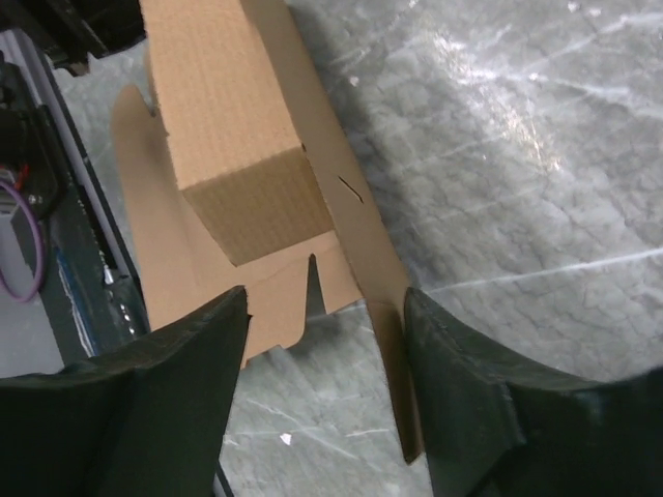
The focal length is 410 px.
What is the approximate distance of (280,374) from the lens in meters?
0.285

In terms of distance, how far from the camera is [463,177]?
22.4 cm

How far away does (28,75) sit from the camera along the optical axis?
46.4 cm

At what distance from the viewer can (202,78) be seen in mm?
158

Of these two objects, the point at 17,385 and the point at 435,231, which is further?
the point at 435,231

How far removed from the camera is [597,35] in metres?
0.193

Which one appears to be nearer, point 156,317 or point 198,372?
point 198,372

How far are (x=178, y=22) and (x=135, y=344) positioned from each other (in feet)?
0.467

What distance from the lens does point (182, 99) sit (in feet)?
0.513

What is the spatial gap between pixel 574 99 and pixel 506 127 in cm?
3.3

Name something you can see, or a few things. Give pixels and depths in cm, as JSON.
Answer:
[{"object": "folded-up wall", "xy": [228, 156], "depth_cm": 14.4}]

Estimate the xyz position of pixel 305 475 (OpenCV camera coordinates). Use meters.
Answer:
(-0.023, 0.156, 0.274)

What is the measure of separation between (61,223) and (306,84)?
1.172 feet

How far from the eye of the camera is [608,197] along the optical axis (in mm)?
190

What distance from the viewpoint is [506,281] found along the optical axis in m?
0.212

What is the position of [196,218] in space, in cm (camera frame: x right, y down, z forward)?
(-11.0, -2.1, 31.4)

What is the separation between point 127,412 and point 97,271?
384 millimetres

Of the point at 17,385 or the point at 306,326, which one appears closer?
the point at 17,385
